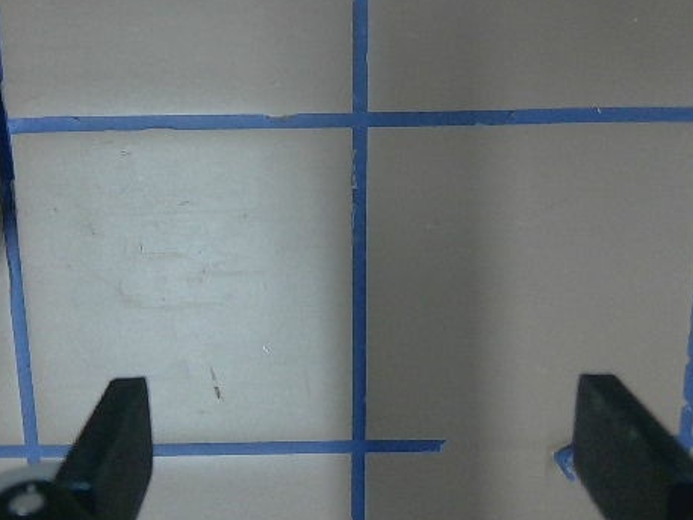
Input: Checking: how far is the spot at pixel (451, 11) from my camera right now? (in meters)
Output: 0.452
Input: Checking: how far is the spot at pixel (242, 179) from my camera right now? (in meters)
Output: 0.472
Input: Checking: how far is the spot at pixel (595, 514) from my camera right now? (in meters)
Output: 0.550
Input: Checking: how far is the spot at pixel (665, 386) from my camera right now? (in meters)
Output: 0.526
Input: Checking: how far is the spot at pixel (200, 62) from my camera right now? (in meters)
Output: 0.451
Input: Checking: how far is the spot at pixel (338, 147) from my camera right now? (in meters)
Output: 0.470
